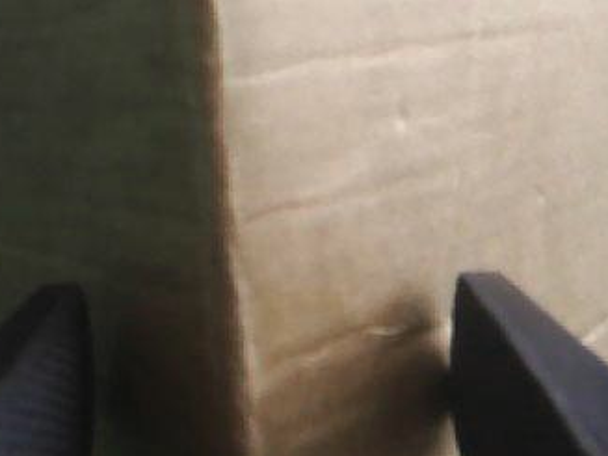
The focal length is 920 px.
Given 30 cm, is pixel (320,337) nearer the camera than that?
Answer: yes
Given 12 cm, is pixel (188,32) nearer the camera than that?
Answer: yes
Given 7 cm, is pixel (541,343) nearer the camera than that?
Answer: no
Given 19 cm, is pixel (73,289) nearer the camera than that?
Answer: yes
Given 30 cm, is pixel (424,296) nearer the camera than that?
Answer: yes
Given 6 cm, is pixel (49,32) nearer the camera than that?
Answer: no
